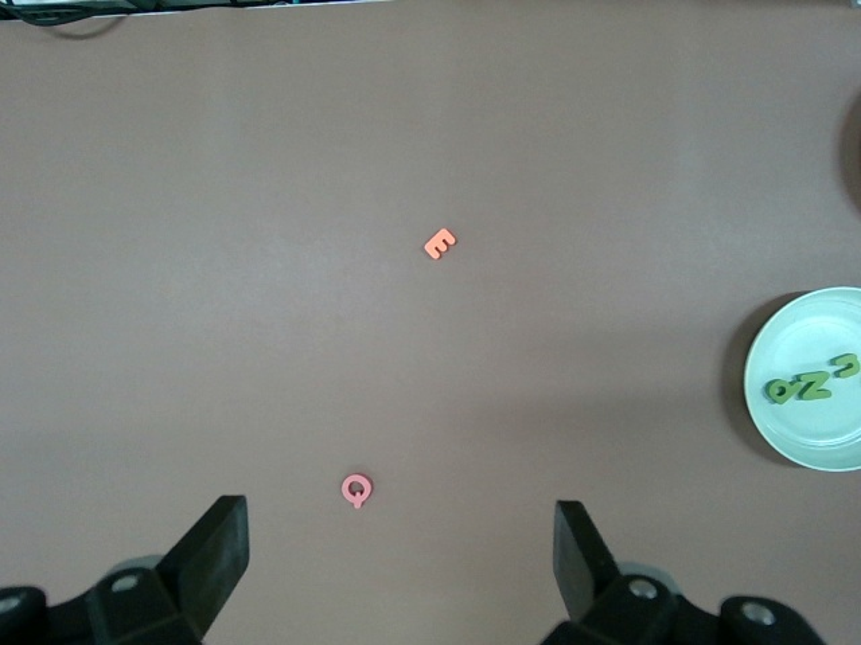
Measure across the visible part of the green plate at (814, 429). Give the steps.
True span ≈ 18.2 cm
Edge pixels: (802, 296), (802, 464)
Apparent span = 464 − 296 = 168 px
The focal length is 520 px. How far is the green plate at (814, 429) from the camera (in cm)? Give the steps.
Depth = focal length × true span / apparent span = 520 × 18.2 / 168 = 56.3 cm
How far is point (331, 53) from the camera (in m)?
0.573
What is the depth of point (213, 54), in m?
0.576
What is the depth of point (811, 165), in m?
0.566
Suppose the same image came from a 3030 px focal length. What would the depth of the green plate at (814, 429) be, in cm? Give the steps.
Depth = focal length × true span / apparent span = 3030 × 18.2 / 168 = 328.2 cm
